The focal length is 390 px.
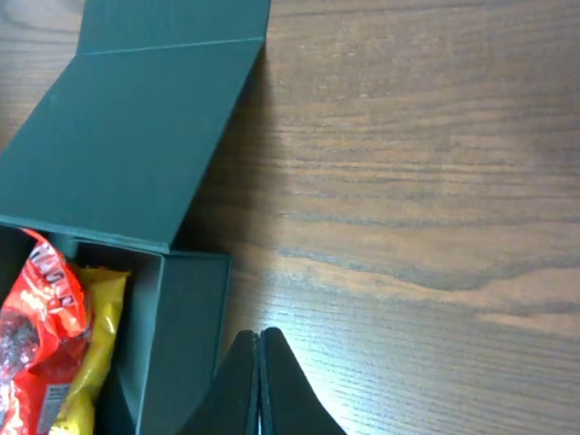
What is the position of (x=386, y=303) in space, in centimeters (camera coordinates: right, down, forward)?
(5.9, 5.4, 25.0)

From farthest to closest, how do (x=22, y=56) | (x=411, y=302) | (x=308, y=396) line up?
(x=22, y=56) > (x=411, y=302) > (x=308, y=396)

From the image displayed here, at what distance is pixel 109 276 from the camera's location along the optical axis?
297mm

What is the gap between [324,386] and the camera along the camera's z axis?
0.843 feet

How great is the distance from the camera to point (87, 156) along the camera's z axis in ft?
0.876

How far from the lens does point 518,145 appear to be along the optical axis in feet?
0.777

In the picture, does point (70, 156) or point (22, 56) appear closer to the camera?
point (70, 156)

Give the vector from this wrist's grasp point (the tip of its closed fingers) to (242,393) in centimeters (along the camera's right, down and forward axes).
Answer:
(0.1, -0.6, -3.2)

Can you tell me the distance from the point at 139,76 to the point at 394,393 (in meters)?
0.294

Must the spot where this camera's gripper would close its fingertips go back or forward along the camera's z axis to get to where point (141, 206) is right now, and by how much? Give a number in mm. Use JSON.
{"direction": "forward", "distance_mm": 134}

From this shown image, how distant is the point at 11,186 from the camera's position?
0.270 m

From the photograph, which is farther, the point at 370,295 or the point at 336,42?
the point at 336,42

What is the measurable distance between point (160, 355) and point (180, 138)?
136mm

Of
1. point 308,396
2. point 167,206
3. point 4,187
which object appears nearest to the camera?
point 308,396

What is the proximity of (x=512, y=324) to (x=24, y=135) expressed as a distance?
371 mm

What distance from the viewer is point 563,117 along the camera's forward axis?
231 mm

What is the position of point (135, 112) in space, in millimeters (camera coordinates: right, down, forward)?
(-114, -78, 281)

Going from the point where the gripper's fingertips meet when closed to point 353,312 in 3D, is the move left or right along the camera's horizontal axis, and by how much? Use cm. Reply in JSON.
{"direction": "right", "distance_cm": 4.9}

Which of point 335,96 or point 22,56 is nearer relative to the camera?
point 335,96

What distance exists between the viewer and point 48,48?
14.69 inches

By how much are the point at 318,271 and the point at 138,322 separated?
153 mm

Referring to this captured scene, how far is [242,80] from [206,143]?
0.059m

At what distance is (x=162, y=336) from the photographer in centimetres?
21.7

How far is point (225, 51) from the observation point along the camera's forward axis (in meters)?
0.297

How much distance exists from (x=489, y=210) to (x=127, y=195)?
217mm

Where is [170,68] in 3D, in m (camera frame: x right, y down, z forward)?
(-0.094, -0.118, 0.302)

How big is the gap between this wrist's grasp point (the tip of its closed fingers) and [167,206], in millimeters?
150
